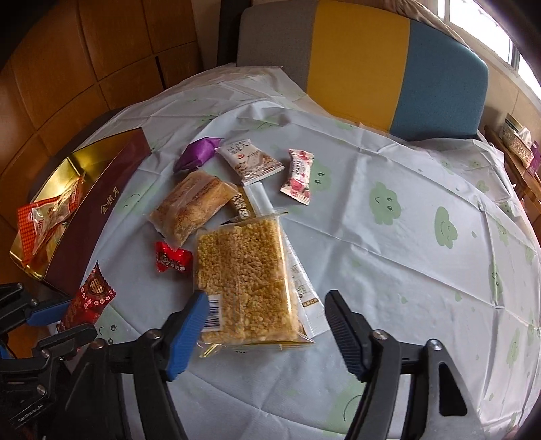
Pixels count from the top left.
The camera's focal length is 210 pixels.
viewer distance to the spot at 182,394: 12.1 cm.
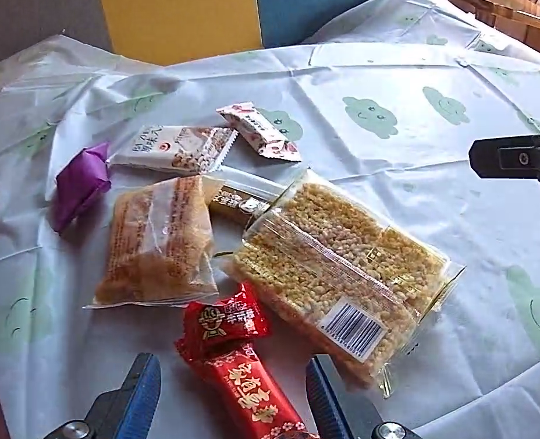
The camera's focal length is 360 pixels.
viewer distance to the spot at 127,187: 24.5 cm.
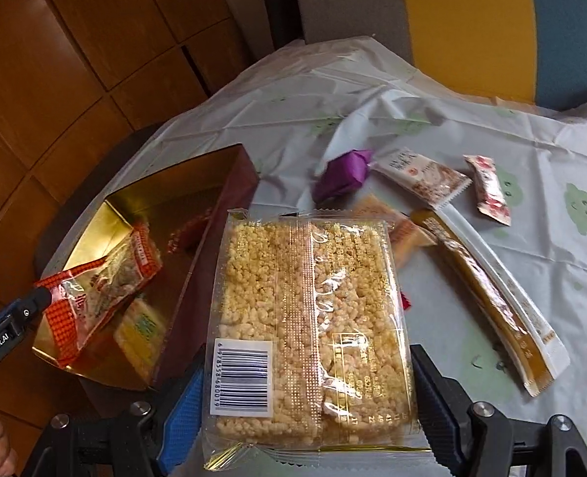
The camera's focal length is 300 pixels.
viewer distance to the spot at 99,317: 28.7 cm.
